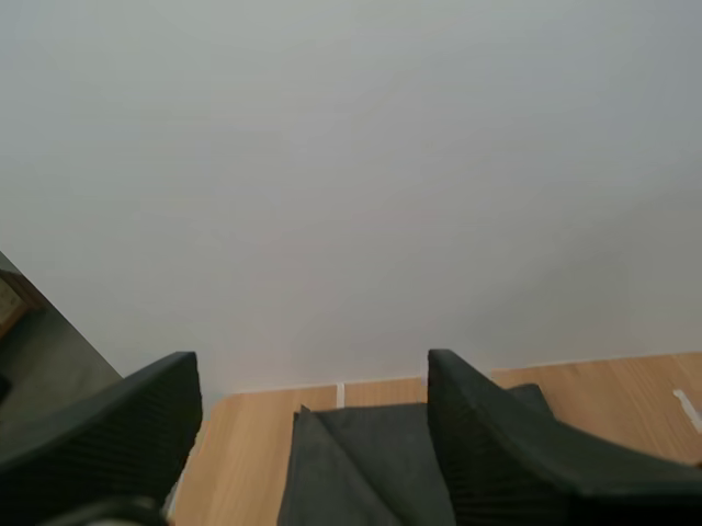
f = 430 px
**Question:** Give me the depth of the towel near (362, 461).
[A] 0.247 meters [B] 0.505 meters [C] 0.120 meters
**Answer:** B

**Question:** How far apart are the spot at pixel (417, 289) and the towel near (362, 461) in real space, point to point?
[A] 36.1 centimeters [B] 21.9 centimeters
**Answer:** B

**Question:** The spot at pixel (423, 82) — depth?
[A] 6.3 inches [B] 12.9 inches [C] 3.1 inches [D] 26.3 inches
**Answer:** B

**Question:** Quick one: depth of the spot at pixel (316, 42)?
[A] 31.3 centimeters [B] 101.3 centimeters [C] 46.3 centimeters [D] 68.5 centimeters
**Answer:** A

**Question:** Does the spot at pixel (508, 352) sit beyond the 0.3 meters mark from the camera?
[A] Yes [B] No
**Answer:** A

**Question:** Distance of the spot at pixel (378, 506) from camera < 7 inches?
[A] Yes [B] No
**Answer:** B

